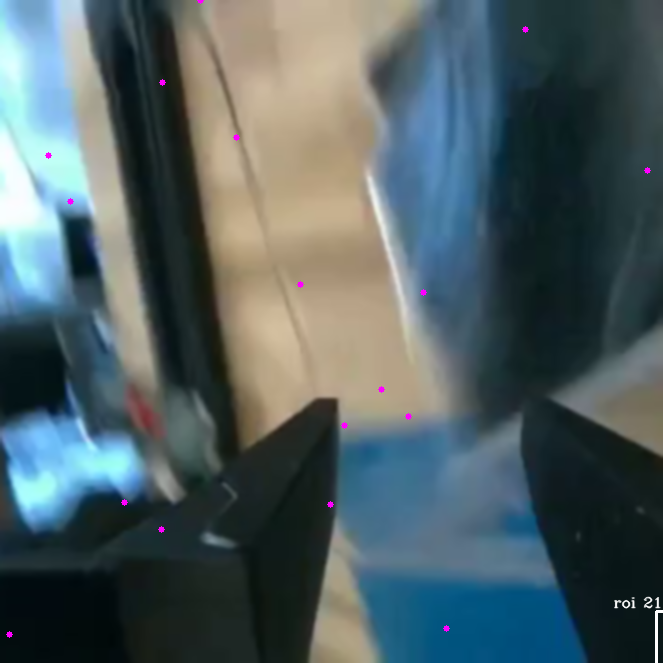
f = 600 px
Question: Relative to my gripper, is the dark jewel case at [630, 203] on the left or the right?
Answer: Right.

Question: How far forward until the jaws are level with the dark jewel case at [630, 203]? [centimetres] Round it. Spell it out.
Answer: Twelve centimetres.

